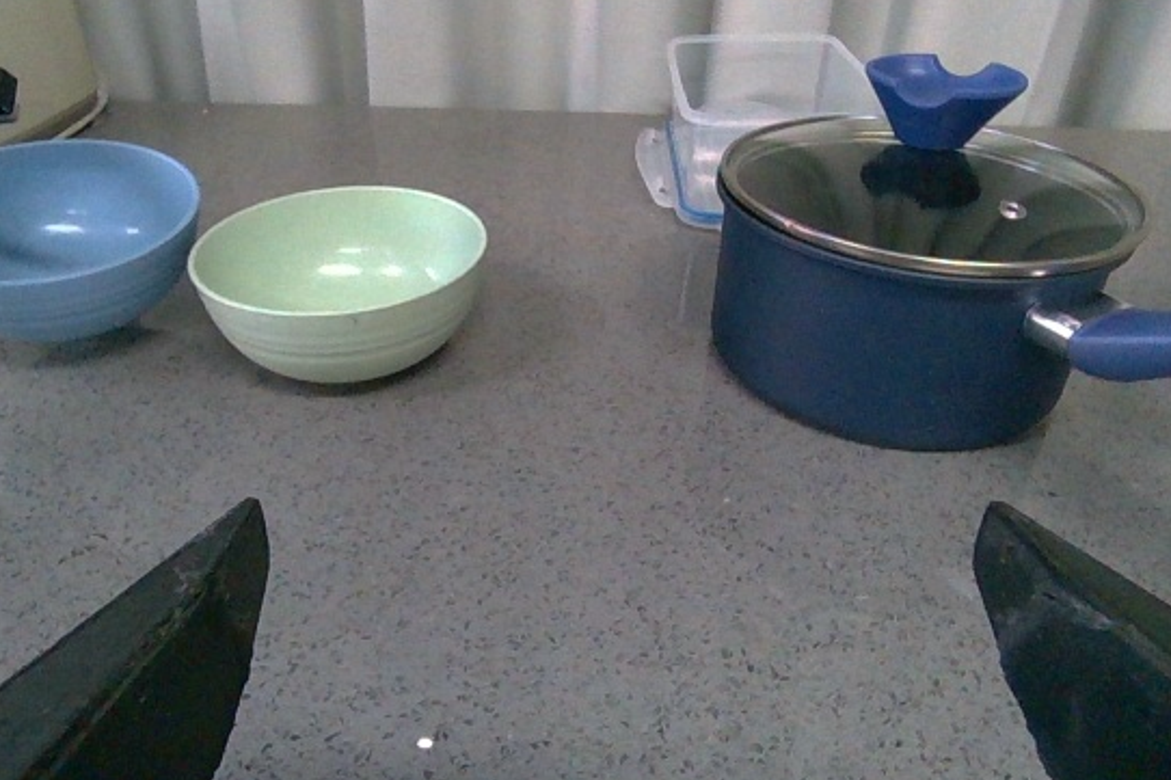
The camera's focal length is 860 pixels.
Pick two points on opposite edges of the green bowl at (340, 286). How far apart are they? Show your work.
Actual size ≈ 12.4 cm
Opposite edges: (195, 284), (478, 284)
Size in the image = 478 − 195 = 283 px
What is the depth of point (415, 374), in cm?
40.3
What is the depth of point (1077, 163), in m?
0.38
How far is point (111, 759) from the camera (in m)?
0.07
